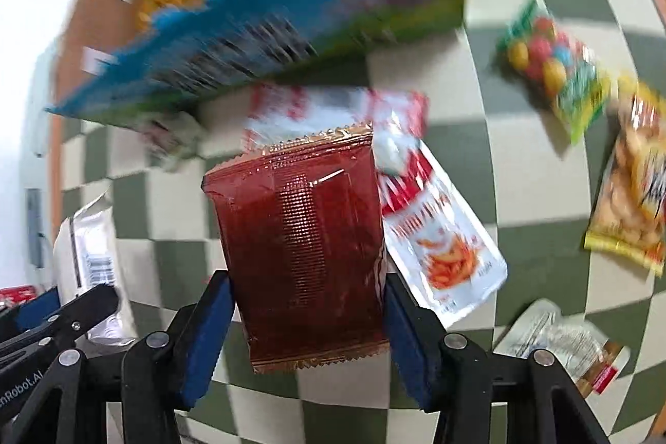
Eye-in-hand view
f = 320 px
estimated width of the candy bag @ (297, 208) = 0.06 metres
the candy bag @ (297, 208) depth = 0.10 metres
